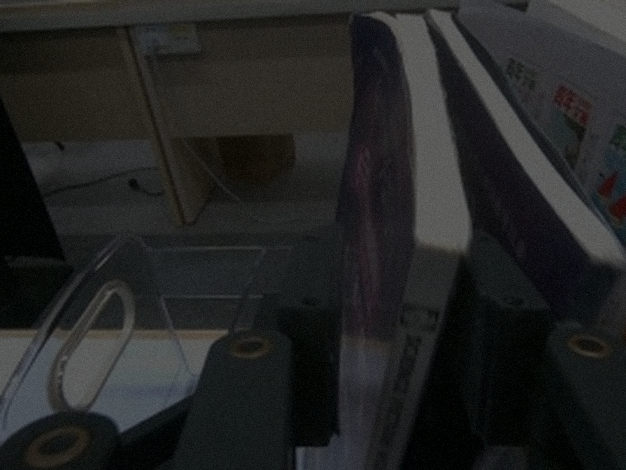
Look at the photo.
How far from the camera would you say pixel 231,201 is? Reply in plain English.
The camera sees pixel 231,201 at a depth of 6 feet.
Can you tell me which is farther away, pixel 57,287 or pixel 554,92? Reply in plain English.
Between pixel 57,287 and pixel 554,92, the more distant from the lens is pixel 57,287.
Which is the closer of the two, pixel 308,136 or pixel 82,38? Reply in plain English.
Between pixel 308,136 and pixel 82,38, the one that comes first in depth is pixel 82,38.
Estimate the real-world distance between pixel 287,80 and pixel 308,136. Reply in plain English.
The distance from pixel 287,80 to pixel 308,136 is 3 feet.
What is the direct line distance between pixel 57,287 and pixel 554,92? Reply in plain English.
Pixel 554,92 lies at a distance from pixel 57,287 of about 5 feet.
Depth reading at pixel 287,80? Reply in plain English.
The camera sees pixel 287,80 at a depth of 5 feet.
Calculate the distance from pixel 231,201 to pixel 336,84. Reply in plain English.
A string stretched from pixel 231,201 to pixel 336,84 would measure 2 feet.
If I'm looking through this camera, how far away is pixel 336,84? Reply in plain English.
The depth of pixel 336,84 is 5 feet.
